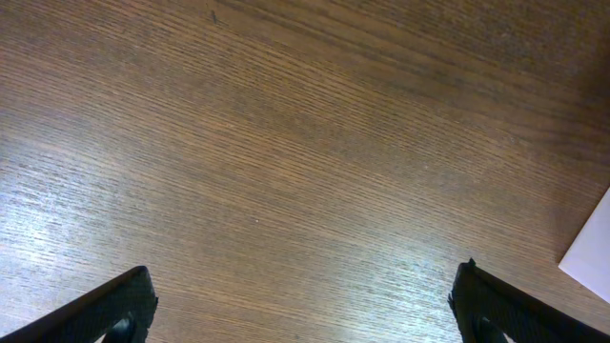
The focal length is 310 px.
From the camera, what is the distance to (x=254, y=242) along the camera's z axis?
20.2 centimetres

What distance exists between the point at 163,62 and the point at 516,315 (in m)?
0.183

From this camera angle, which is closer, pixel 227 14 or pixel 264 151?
pixel 227 14

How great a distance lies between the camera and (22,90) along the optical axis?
0.546 ft

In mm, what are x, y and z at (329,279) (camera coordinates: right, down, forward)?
(16, 75, 214)

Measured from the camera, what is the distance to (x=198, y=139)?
0.591ft

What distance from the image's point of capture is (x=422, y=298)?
22.4 cm

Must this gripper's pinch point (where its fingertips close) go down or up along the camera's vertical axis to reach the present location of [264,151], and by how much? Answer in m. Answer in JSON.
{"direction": "up", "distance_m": 0.046}

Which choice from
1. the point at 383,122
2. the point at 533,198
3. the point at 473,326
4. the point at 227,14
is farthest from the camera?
the point at 533,198

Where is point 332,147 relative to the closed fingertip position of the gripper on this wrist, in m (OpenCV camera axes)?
(0.017, -0.049, 0.091)

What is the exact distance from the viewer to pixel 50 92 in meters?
0.168

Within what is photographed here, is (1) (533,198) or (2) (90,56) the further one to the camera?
(1) (533,198)

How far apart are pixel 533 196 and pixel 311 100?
161 mm

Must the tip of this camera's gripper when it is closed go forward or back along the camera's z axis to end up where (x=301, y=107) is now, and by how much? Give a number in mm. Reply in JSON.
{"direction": "forward", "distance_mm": 83}

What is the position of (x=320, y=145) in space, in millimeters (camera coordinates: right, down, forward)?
(9, -16, 185)

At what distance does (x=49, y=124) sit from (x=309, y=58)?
0.496 feet

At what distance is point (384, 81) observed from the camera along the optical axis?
0.579 feet

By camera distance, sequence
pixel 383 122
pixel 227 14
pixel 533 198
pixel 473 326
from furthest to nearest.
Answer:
pixel 533 198
pixel 383 122
pixel 227 14
pixel 473 326

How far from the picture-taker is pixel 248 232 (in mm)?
200

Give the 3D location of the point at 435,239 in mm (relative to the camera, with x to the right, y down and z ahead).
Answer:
(88, 46, 210)

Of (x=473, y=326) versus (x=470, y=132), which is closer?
(x=473, y=326)

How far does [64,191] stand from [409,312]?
9.63 inches

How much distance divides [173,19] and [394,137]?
5.44 inches

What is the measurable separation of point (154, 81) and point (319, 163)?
0.104 metres

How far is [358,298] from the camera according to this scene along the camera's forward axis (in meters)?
0.221

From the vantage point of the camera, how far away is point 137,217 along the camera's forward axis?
0.193 meters

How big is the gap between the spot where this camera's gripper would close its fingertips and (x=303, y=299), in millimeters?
135
